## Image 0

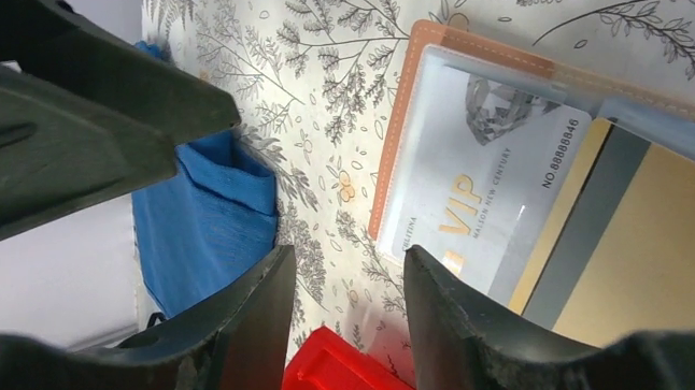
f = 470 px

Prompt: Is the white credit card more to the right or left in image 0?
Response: right

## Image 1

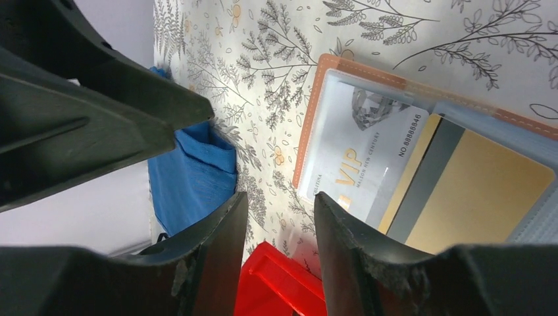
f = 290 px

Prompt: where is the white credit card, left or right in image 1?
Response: right

